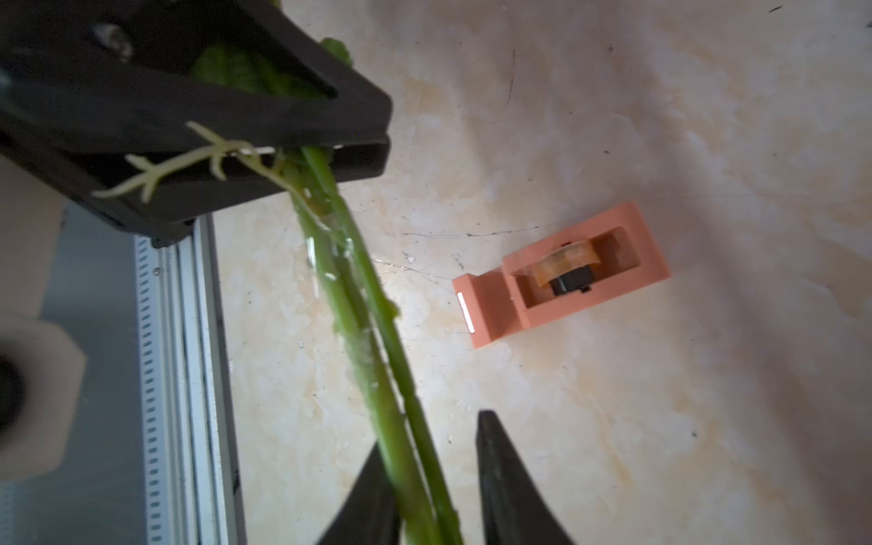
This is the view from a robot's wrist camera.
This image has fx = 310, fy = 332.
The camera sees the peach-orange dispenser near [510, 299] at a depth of 22 centimetres.
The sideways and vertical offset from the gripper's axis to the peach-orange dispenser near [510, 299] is 5 centimetres right and 3 centimetres down.
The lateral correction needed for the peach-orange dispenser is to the right.
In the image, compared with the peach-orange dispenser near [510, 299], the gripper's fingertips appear lower.
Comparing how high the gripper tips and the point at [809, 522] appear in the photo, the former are higher.
